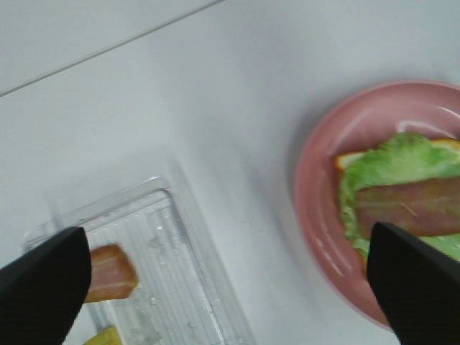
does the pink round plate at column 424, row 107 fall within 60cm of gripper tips Yes
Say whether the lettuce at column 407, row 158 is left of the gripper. No
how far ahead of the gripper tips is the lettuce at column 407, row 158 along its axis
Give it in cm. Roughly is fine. Roughly 17cm
